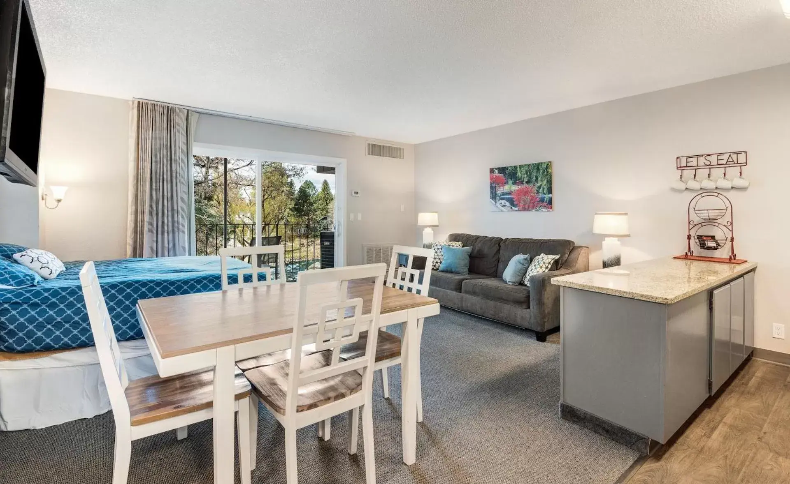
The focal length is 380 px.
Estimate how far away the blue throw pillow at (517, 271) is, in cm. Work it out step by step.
Edge pixels: (525, 254), (508, 284)
Actual size: about 36.8 cm
Size in the image = sqrt((525 - 508)^2 + (284 - 254)^2) = 34 px
Depth = focal length * actual size / size in the image = 380 * 36.8 / 34 = 411.3 cm
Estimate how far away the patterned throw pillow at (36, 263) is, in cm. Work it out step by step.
Edge pixels: (18, 252), (56, 276)
Actual size: about 32.1 cm
Size in the image = sqrt((56 - 18)^2 + (276 - 252)^2) = 45 px
Depth = focal length * actual size / size in the image = 380 * 32.1 / 45 = 271.1 cm
